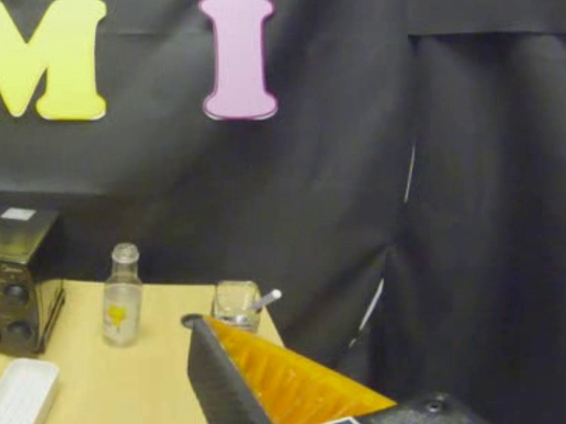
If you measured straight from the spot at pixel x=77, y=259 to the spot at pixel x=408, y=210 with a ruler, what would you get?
77.8 centimeters
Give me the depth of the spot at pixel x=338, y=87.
98.5 centimeters
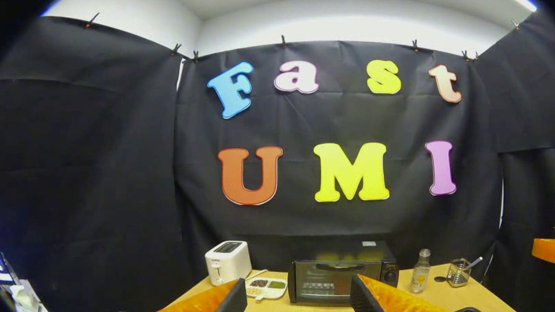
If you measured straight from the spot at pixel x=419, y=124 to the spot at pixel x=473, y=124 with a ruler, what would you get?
35.5 centimeters
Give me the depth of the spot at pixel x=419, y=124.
86.8 centimeters
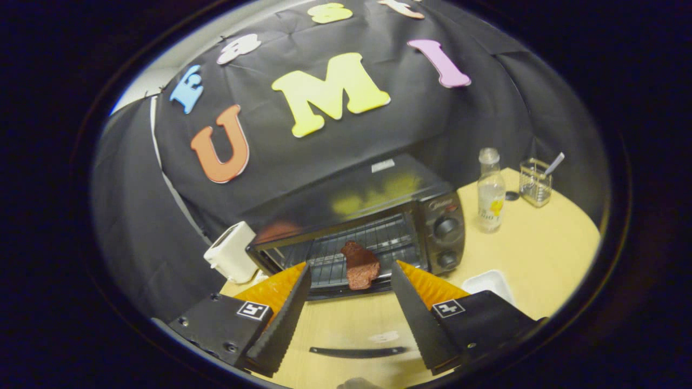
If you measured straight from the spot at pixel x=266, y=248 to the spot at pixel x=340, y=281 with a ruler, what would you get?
15.9 centimeters
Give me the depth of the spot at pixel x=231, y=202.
64.7 centimeters
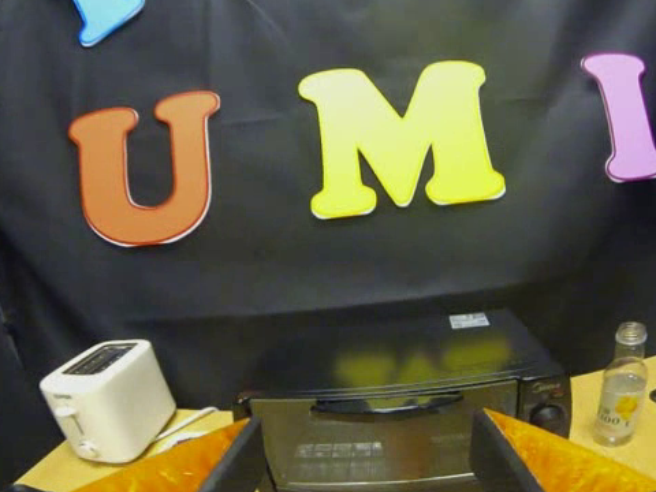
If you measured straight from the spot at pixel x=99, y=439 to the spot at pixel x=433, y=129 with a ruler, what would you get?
76.8 centimeters
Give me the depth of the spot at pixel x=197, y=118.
72.7 centimeters
